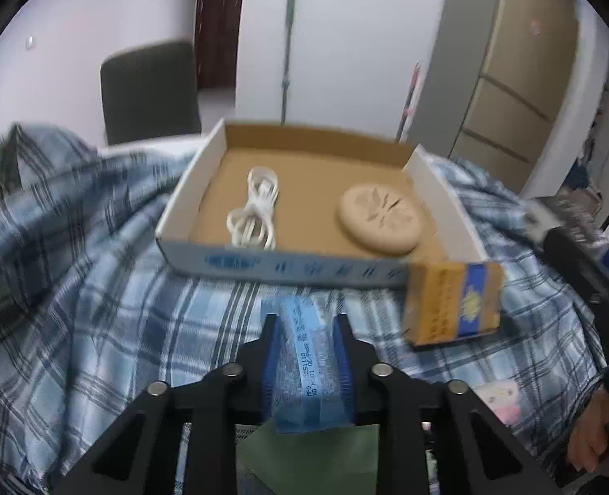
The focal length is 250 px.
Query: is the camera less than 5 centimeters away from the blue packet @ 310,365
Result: no
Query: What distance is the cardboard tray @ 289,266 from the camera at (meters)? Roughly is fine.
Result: 0.16 meters
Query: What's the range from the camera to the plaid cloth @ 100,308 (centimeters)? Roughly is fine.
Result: 13 centimeters
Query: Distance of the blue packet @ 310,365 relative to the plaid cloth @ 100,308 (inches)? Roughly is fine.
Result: 6 inches
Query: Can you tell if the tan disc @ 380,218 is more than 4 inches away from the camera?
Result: yes
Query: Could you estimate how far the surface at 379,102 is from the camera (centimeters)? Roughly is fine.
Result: 115 centimeters
